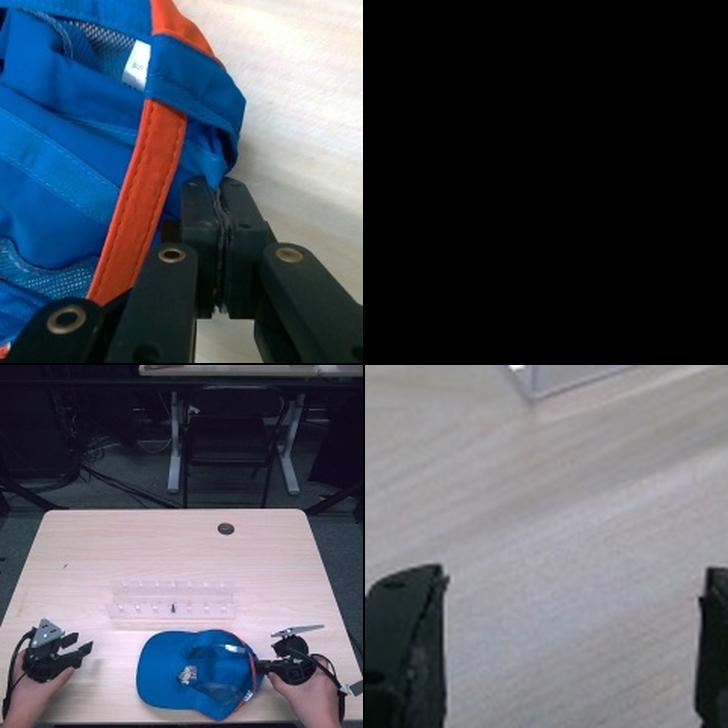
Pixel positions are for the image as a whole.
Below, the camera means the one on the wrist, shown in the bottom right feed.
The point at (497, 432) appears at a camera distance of 17.5cm.
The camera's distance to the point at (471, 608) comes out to 14.6cm.
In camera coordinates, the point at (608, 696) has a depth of 13.7cm.
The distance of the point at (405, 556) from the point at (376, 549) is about 0.7cm.
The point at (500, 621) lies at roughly 14.5cm from the camera.
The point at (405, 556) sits 15.2cm from the camera.
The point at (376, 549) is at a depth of 15.2cm.
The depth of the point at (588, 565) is 15.5cm.
